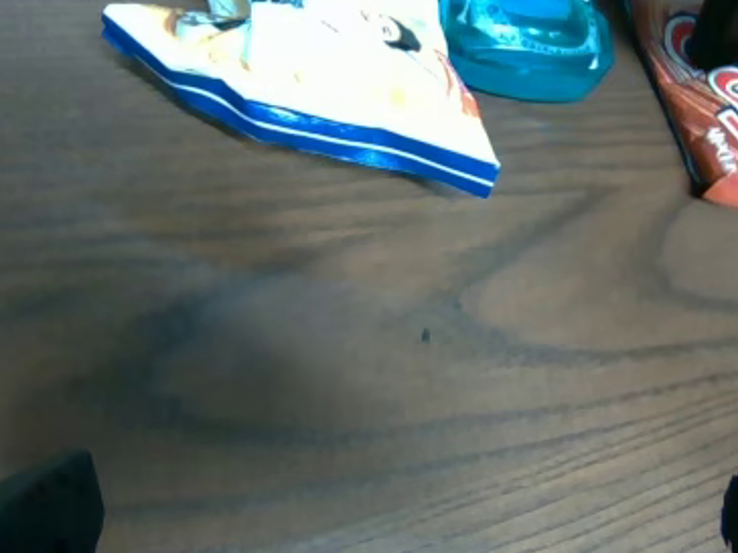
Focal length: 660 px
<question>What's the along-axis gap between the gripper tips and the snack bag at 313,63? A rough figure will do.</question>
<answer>roughly 6 in</answer>
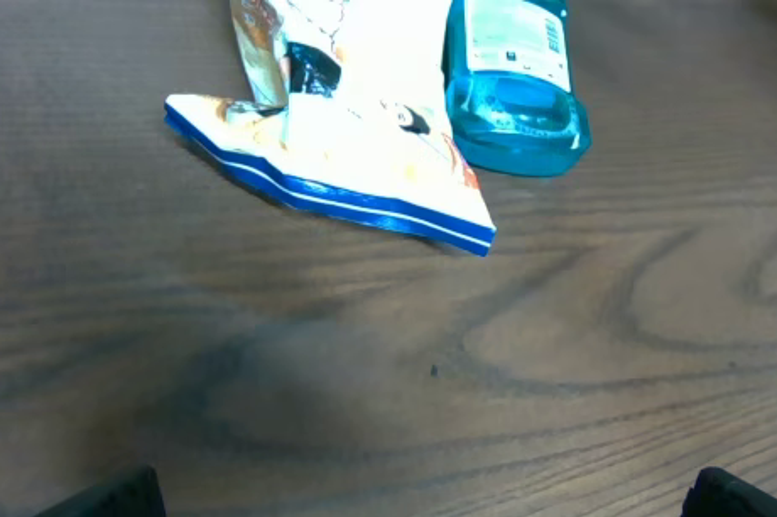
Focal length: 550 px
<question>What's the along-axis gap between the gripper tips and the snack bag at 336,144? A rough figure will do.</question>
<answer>roughly 6 in</answer>
